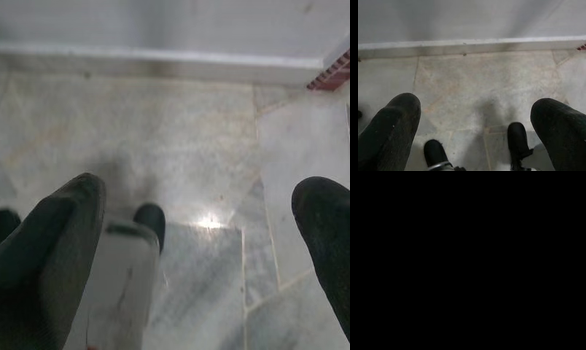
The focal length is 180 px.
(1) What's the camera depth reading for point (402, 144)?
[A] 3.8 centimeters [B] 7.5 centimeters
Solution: B
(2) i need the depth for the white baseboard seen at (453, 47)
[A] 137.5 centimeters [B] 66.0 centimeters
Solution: B
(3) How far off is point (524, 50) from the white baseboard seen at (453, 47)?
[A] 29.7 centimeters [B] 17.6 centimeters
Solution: A
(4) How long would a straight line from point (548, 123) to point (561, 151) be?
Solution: 1.4 centimeters
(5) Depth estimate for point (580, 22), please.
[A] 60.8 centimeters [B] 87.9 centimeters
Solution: A
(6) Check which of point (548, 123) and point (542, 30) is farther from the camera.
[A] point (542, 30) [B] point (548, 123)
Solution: A
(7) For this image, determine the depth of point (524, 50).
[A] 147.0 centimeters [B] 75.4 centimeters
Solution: B
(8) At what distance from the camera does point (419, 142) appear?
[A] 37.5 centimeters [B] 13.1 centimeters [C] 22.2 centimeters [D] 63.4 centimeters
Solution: D
